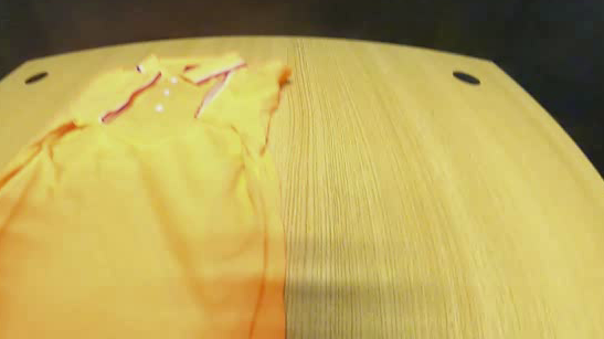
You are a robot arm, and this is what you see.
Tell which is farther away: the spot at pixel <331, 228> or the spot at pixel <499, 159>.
the spot at pixel <499, 159>

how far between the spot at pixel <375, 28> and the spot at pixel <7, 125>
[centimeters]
approx. 67.8 cm

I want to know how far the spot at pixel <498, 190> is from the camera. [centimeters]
approx. 31.4 cm

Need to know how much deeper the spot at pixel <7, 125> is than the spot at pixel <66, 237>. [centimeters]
approx. 16.2 cm

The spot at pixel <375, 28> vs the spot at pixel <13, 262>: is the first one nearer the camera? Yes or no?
no

